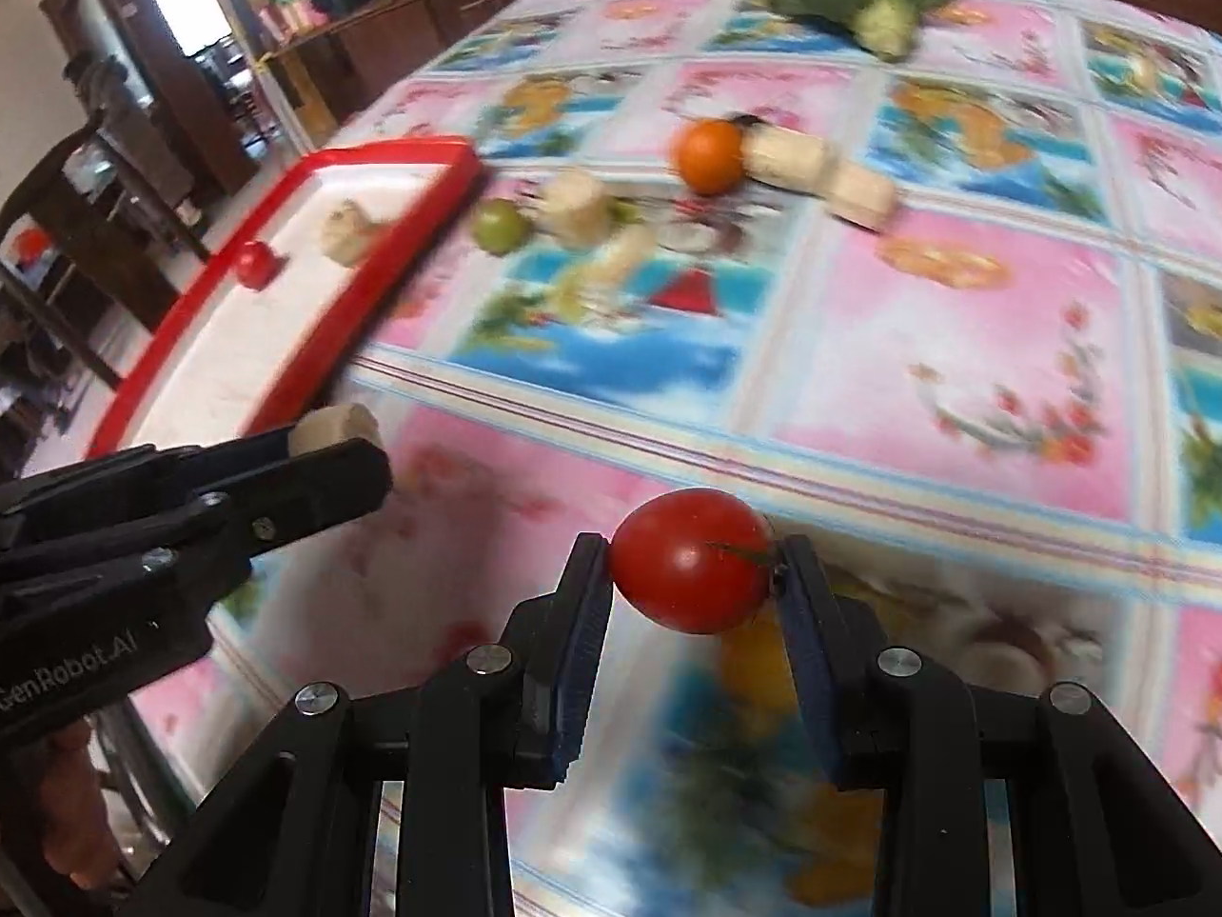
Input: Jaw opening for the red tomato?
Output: Around 33 mm across.
